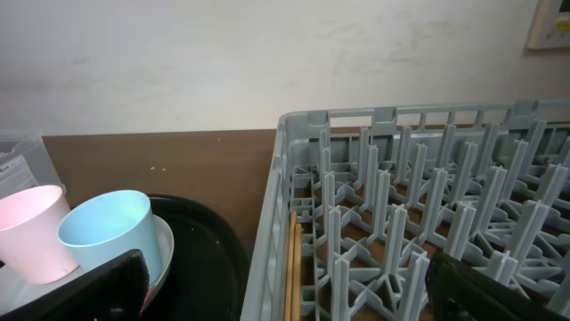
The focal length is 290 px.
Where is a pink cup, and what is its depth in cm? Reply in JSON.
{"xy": [31, 226], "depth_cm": 26.1}
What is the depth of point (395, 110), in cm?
41.1
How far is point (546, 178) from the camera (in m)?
0.28
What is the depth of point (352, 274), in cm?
27.0
